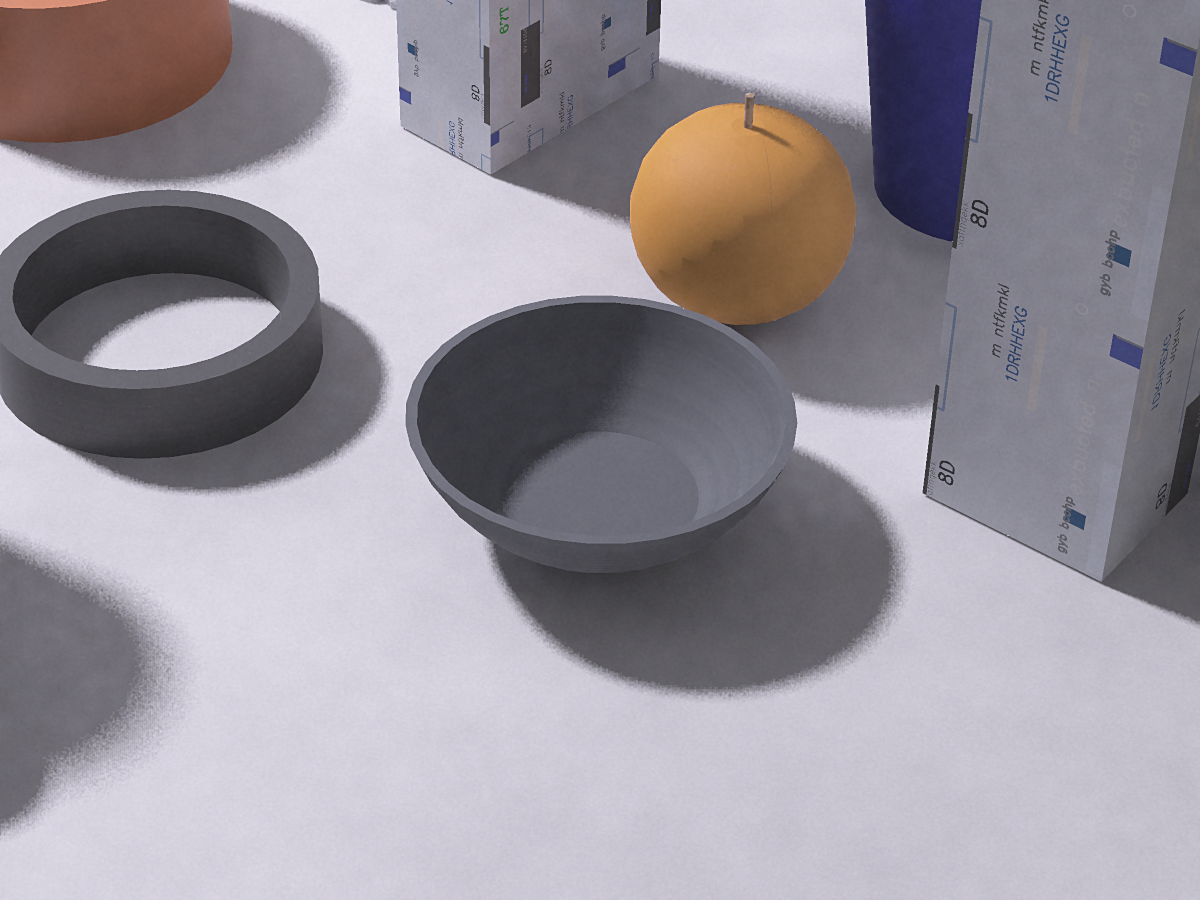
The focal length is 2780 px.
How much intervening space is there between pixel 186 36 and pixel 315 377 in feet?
0.488

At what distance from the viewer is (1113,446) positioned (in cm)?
68.9

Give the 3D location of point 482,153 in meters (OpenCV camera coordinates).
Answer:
(-0.036, -0.091, 0.850)

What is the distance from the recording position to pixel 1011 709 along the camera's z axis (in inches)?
26.80

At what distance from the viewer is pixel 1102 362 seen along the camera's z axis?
677 mm

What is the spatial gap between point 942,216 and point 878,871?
0.826ft

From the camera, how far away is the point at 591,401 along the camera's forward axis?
75.5 centimetres

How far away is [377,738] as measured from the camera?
67.0 centimetres

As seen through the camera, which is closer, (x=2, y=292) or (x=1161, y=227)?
(x=1161, y=227)

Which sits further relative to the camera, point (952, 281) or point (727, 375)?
point (727, 375)

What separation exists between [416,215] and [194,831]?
251 mm

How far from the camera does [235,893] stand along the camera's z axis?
632 millimetres

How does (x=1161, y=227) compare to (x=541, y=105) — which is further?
(x=541, y=105)

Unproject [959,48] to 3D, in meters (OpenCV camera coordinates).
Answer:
(0.101, -0.112, 0.779)

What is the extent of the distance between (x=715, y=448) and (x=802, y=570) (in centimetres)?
4.4

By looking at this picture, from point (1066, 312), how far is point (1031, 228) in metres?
0.023

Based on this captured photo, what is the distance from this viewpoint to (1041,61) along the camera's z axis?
64.2 cm

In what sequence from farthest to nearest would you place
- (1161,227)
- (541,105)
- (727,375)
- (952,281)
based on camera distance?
1. (541,105)
2. (727,375)
3. (952,281)
4. (1161,227)

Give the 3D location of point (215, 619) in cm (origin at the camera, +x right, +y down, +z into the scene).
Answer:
(-9.7, 4.3, 70.1)

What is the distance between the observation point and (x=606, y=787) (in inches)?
25.93

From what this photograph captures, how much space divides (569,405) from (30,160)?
0.210m

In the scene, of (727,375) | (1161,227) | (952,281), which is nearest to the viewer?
(1161,227)

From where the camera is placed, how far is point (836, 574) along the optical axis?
71.7 cm
